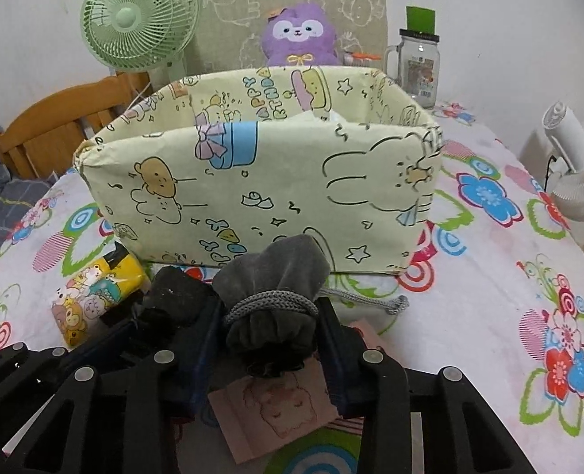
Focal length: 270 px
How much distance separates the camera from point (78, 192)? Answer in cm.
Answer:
27.4 centimeters
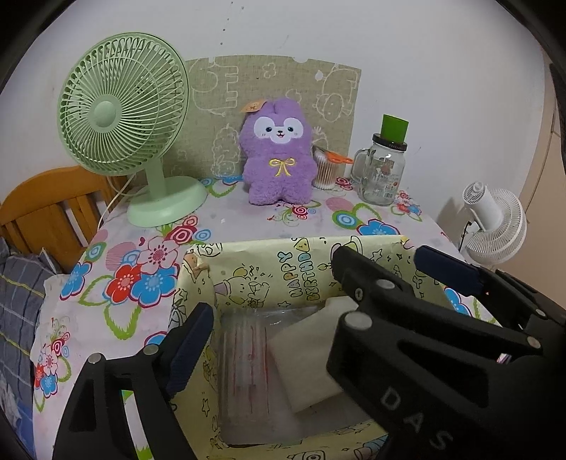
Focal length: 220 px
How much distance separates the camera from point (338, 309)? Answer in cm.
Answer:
16.7 centimeters
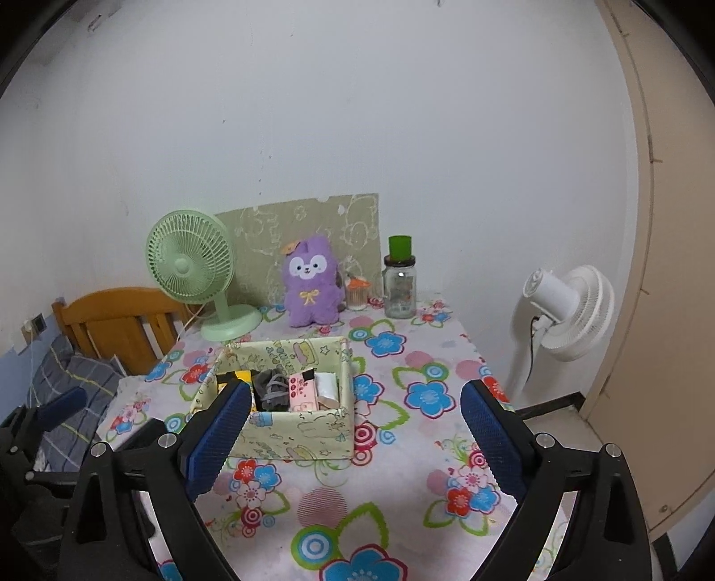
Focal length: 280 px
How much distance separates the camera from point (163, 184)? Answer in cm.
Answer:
60.0 centimeters
